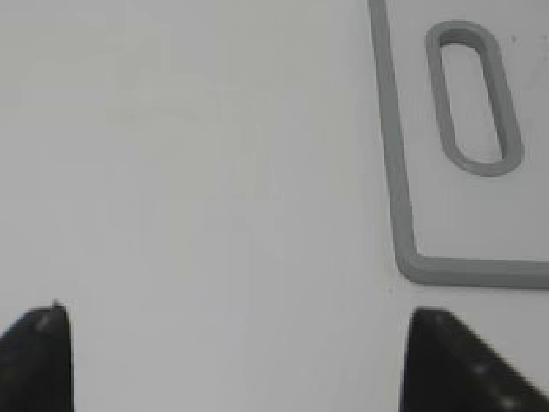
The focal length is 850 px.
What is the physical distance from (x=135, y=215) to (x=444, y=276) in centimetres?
14.6

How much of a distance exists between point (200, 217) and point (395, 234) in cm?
9.3

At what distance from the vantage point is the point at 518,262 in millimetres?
396

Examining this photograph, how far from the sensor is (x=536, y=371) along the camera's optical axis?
0.370m

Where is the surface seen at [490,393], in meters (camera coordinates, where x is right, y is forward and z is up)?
(0.023, 0.096, -0.020)

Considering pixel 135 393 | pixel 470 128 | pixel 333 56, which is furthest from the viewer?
pixel 333 56

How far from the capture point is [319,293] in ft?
1.267

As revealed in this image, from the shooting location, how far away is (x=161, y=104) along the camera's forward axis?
0.452 m

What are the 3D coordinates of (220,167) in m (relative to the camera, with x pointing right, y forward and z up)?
(-0.027, 0.427, 0.020)

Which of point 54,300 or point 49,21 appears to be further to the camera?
point 49,21

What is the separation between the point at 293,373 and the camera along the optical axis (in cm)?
36.3

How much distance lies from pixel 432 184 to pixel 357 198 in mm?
37

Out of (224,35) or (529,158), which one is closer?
(529,158)

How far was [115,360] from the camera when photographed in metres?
0.361

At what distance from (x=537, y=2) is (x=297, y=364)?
0.902ft

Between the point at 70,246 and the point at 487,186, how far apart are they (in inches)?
8.00

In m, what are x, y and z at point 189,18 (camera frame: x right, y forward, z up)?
(-0.050, 0.495, 0.111)

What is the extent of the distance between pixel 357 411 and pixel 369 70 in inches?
7.83

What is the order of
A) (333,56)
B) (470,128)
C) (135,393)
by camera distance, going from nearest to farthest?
(135,393) → (470,128) → (333,56)

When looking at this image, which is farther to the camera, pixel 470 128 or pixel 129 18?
pixel 129 18

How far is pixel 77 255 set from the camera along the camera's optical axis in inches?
15.40

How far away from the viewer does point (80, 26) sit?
19.14 inches

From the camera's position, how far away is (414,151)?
17.11 inches
